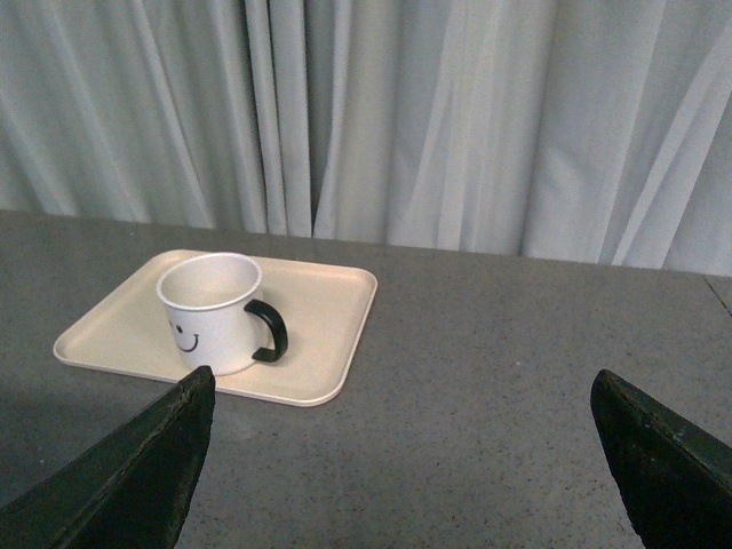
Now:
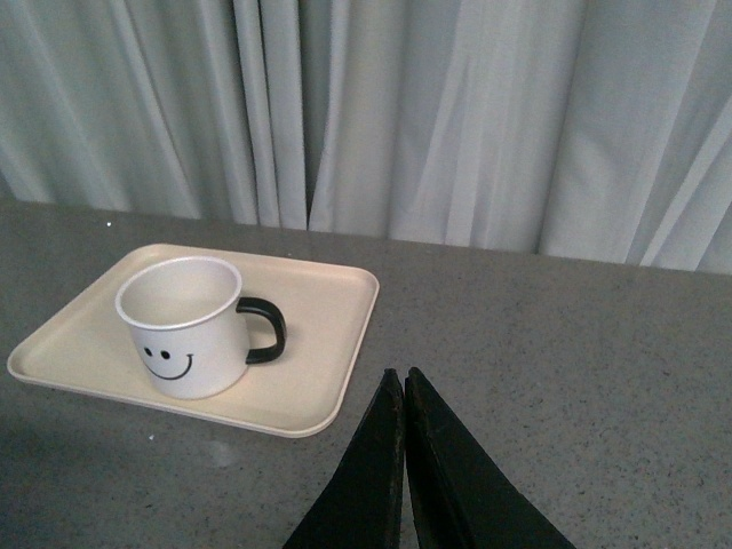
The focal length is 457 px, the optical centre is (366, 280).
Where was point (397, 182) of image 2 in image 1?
[393, 193]
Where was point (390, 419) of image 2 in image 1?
on the gripper
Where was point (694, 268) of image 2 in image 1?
[660, 266]
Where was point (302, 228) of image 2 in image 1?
[307, 235]
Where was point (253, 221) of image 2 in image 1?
[262, 230]
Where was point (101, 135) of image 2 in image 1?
[126, 154]
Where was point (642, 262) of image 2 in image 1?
[613, 262]
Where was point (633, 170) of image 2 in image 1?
[599, 179]
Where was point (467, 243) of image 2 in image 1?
[456, 247]
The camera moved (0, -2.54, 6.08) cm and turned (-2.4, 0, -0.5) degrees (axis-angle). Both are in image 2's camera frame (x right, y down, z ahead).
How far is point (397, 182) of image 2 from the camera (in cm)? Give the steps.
Match in image 1: (393, 193)
Lens distortion: small
With the camera's turn undone = (393, 193) rotated by (2.4, 0, 0.5) degrees = (394, 173)
Disparity in y = 173 − 182 = -9 px, too small to triangulate
Estimated depth ≈ 55.6 cm
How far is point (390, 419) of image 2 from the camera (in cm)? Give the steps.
Match in image 1: it moves with the camera, so can't triangulate
Estimated depth ≈ 8.0 cm
